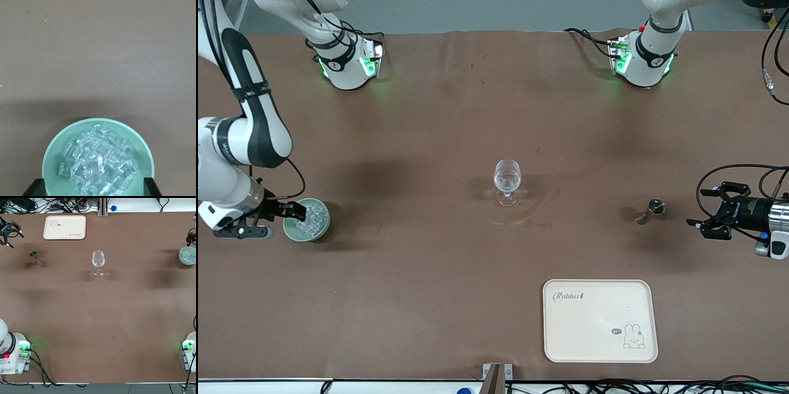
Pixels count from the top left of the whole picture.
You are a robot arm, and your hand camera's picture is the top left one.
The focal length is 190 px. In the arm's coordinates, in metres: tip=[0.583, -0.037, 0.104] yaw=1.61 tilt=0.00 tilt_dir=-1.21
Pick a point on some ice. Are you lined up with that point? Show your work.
Ice: pixel (98, 163)
Where the gripper would land: (98, 153)
Offset right in the picture ≈ 0.000 m
Offset up in the picture ≈ -0.014 m
Picture right, in the arm's axes = (cos(yaw), sin(yaw)) = (cos(1.61), sin(1.61)) = (-0.039, 0.999)
Picture up, in the arm's axes = (-sin(yaw), cos(yaw)) = (-0.999, -0.039)
Move = offset right × picture right + offset up × picture up = 0.000 × (-0.039, 0.999) + (-0.014) × (-0.999, -0.039) = (0.014, 0.001) m
New position = tip + move = (0.583, -0.037) + (0.014, 0.001) = (0.597, -0.036) m
Distance to move = √(0.014² + 0.001²) = 0.014 m
Lined up (within 0.02 m)? 0.014 < 0.02, so yes
